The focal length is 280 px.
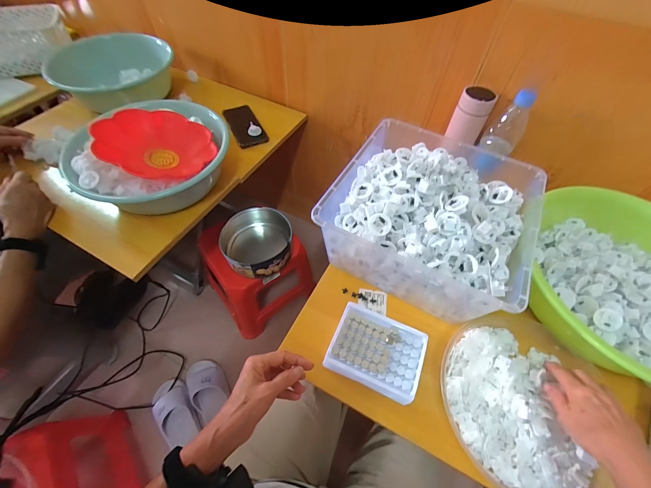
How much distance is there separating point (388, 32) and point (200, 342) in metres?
1.031

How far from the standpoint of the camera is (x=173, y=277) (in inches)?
41.56

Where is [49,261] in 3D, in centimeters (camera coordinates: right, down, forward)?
(-59.1, 3.8, 60.9)

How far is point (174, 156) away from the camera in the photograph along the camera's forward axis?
0.615m

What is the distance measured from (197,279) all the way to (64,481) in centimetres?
56.1

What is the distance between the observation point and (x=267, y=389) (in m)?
0.335

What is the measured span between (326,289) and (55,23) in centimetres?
128.9

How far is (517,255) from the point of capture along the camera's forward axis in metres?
0.422

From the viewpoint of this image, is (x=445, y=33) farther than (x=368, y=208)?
Yes

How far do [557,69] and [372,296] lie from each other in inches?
19.89

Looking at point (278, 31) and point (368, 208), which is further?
point (278, 31)

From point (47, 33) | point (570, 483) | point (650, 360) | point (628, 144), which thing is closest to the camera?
point (570, 483)

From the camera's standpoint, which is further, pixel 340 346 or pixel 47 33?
pixel 47 33

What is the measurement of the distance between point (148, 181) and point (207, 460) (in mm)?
494

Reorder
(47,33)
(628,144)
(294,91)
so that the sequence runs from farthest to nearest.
(47,33)
(294,91)
(628,144)

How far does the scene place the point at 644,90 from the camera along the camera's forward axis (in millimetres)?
458

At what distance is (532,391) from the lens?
16.31 inches

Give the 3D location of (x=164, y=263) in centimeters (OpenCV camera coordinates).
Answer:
(-58.2, 7.0, 102.6)

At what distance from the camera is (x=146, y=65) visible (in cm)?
92.1

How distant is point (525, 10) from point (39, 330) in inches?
43.93

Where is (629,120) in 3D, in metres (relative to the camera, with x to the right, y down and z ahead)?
(0.526, -0.215, 0.494)

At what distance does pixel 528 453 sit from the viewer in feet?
1.218

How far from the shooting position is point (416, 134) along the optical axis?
555 mm
